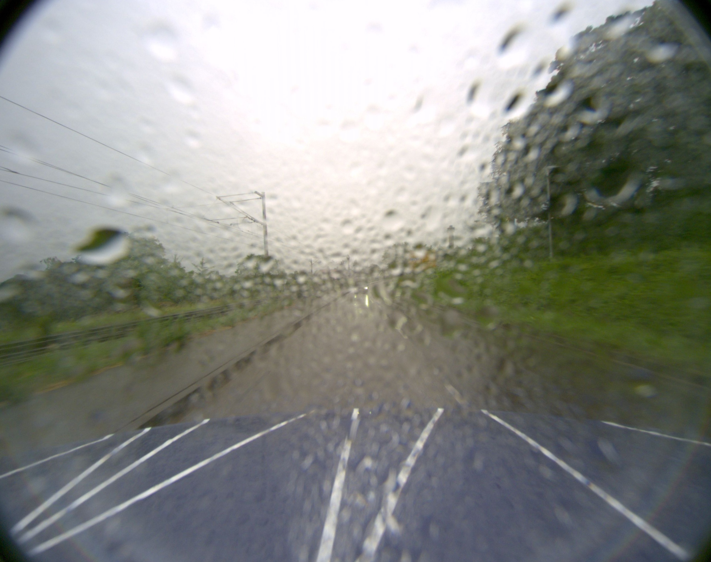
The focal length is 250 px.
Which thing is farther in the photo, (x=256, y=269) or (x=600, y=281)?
(x=256, y=269)

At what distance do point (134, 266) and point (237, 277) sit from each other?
1002 inches

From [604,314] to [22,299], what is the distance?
51581 mm

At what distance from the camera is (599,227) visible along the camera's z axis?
15.6 m

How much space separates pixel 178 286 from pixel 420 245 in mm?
48277

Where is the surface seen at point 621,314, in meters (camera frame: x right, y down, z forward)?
(6.03, 0.70, 5.68)

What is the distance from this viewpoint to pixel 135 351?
189 inches

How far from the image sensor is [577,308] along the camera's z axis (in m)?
6.77

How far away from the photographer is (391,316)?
1141 centimetres

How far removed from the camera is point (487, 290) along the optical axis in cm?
1138

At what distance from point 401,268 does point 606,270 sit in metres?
47.7

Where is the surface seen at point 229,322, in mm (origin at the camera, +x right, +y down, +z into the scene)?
(-4143, 1260, 8122)

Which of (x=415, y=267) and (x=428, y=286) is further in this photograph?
(x=415, y=267)

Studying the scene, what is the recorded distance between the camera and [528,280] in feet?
32.1

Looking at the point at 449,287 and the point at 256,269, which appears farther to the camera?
the point at 256,269

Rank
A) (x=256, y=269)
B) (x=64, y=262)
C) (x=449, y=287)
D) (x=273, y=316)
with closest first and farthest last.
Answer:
(x=273, y=316), (x=449, y=287), (x=64, y=262), (x=256, y=269)

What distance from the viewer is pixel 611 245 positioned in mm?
12288

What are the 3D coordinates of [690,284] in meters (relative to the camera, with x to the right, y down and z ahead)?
(7.07, 0.01, 5.29)

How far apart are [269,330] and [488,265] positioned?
73.8 feet

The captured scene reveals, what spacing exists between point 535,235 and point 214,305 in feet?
92.4

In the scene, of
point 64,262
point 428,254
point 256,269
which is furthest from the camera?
point 256,269

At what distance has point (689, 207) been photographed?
10.5 metres

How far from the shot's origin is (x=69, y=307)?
3228 cm
